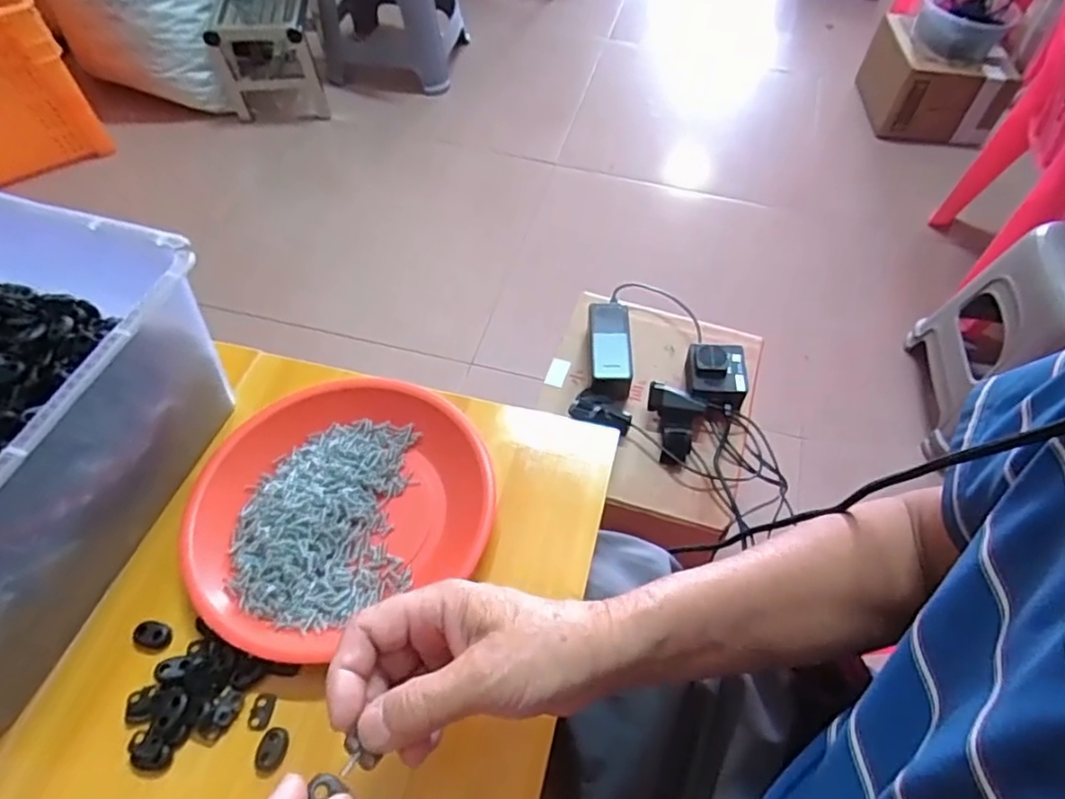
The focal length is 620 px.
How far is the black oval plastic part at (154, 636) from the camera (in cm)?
38.6
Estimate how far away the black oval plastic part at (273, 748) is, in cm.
35.6
